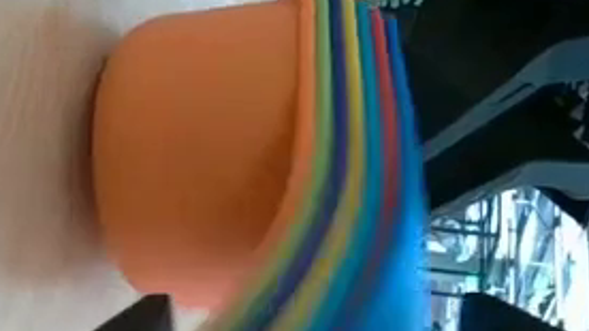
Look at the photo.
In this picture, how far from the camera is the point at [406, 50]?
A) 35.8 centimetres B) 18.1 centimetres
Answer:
B
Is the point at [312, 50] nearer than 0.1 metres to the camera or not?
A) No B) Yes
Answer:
A
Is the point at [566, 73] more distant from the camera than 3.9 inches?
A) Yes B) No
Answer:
A
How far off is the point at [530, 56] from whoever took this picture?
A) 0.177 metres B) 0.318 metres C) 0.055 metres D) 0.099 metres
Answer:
A
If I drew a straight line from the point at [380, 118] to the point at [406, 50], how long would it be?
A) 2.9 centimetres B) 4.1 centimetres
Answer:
B
